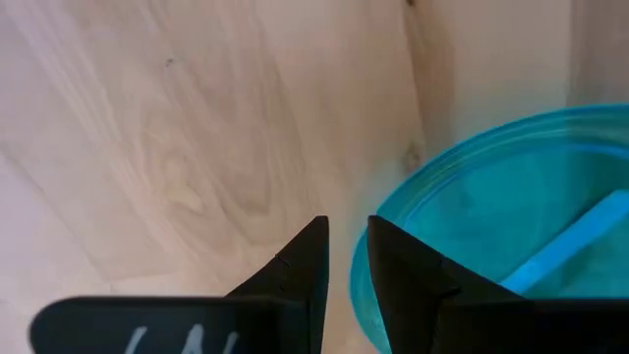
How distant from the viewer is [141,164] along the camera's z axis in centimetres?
14.9

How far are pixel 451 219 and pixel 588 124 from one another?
6.0 cm

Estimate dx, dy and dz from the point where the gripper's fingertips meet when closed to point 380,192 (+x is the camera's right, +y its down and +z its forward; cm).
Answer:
(1.8, -1.4, 3.0)

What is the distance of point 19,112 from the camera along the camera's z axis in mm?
143

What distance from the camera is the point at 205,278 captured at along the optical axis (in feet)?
0.591

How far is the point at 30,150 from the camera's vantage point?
0.153 metres

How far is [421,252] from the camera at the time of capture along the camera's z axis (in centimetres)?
7.7

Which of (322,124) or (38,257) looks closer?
(322,124)

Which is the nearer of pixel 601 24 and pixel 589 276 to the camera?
pixel 601 24

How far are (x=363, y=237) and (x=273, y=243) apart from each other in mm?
45

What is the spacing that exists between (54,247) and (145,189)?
8.3 cm

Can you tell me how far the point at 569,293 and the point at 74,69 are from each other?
0.244 meters

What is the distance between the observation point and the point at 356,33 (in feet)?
0.363

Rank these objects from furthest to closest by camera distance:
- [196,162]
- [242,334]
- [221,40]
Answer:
[196,162]
[221,40]
[242,334]

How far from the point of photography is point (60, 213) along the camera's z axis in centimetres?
17.0

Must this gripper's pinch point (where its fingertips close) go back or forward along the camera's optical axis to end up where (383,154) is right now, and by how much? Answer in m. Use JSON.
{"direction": "forward", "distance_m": 0.021}

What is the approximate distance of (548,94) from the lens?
11.2 centimetres

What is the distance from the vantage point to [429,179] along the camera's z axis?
0.131 metres

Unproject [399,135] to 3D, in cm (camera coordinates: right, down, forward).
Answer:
(3.3, -1.8, 12.6)

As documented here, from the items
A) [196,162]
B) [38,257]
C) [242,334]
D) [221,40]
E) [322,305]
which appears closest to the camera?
[242,334]

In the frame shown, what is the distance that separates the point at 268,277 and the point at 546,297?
15.4 centimetres

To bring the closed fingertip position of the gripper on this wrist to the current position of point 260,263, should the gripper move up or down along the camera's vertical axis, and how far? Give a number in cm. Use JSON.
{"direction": "down", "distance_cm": 2.5}

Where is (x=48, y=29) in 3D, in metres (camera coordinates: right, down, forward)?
(-0.106, -0.059, 0.124)

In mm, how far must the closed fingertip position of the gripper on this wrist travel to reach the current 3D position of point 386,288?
29

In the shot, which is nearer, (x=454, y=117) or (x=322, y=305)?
(x=322, y=305)

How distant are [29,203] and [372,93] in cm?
18.8

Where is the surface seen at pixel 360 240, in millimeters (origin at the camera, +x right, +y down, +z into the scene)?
(21, 29, 153)
